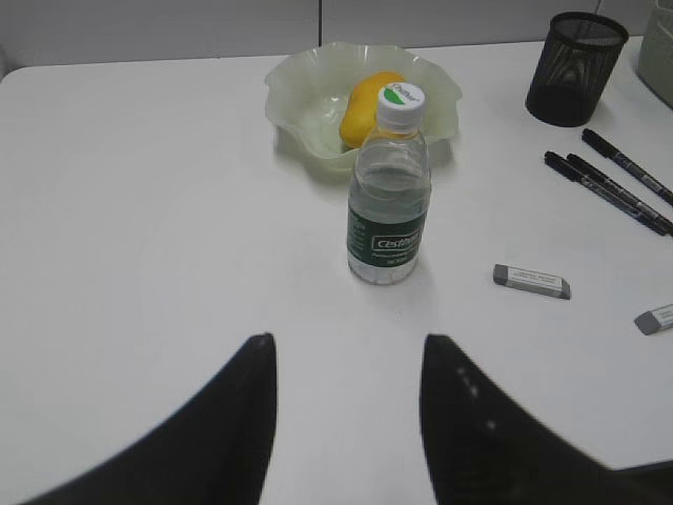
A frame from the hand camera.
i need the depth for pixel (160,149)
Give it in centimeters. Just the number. 55.2
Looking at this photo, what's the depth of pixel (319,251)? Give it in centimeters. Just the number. 46.2
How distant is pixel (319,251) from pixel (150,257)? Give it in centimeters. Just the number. 14.7
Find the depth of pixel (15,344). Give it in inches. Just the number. 15.4
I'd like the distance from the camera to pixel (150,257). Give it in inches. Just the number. 17.8
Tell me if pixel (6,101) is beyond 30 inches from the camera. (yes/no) No
